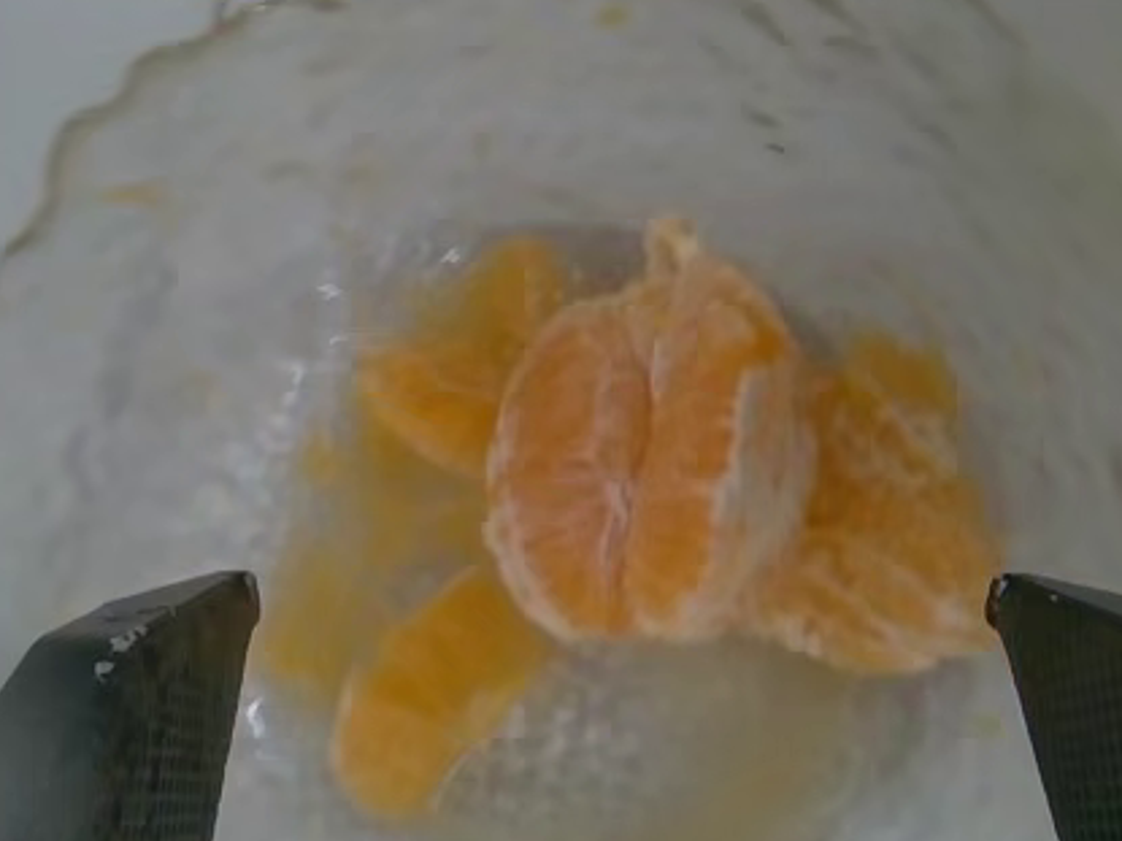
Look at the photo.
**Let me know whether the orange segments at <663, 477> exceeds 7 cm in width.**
no

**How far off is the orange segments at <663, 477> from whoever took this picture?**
Depth: 14.7 cm.

